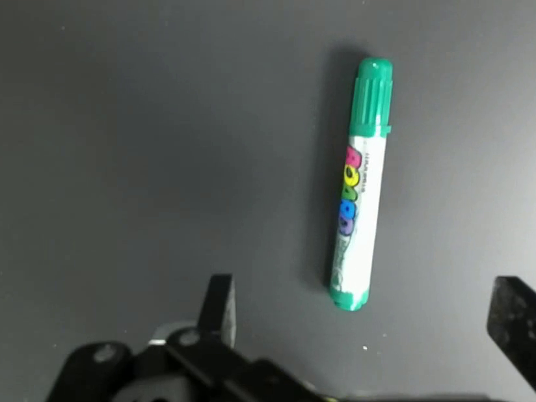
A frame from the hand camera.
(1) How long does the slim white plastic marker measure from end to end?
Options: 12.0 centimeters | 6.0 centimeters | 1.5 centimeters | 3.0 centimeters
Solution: 12.0 centimeters
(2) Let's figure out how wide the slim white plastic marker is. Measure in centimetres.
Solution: 1.8 centimeters.
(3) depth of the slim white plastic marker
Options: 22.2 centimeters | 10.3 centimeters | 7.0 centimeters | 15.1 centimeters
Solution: 22.2 centimeters
